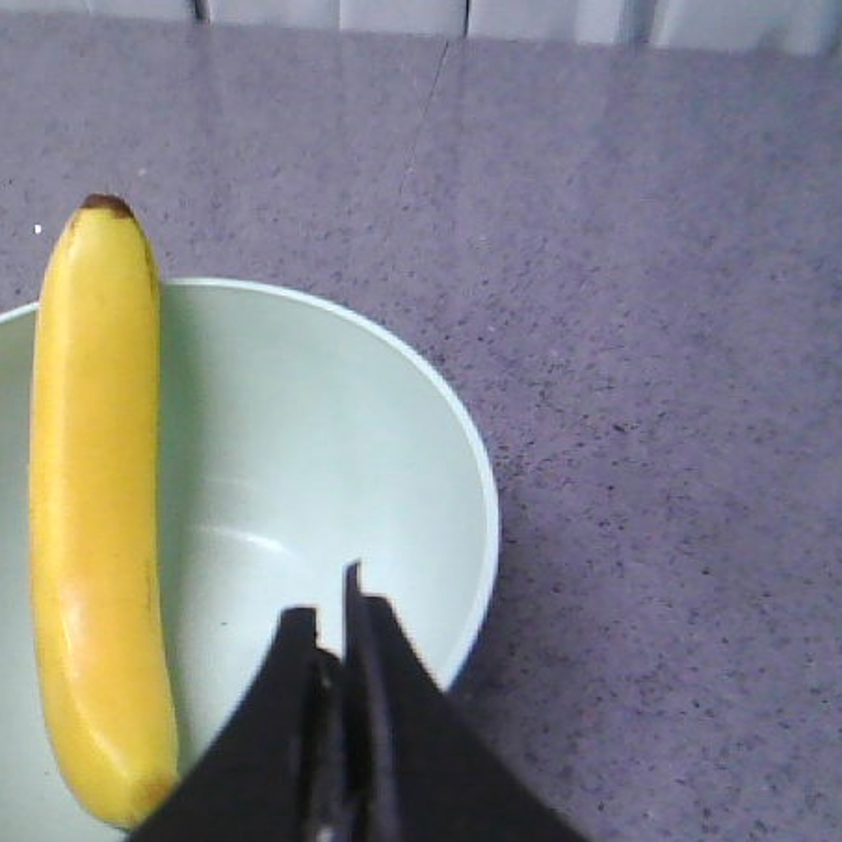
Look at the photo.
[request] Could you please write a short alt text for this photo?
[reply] A yellow banana rests in a pale green bowl on a speckled purple-grey surface, with a dark gripper in the foreground.
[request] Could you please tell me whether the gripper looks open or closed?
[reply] The gripper looks closed or nearly closed, with its dark fingertips close together.
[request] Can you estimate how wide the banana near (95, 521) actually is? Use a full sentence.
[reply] A gripper closing on the banana near (95, 521) needs an opening of about 0.039 m.
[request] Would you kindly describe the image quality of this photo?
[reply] The photo is fairly well lit but somewhat soft and grainy.
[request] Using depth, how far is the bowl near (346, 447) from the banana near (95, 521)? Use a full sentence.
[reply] The 3D distance between the bowl near (346, 447) and the banana near (95, 521) comes to 0.089 m.
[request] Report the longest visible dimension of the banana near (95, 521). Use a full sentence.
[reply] Lengthwise, the banana near (95, 521) comes in at around 0.182 m.
